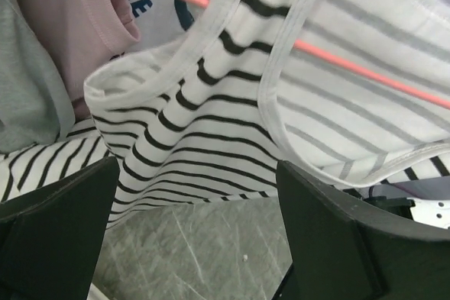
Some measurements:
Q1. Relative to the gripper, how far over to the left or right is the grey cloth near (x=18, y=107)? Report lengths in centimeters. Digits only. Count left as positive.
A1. +19.0

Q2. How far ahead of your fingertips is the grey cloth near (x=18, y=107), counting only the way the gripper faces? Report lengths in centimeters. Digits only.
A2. 12.7

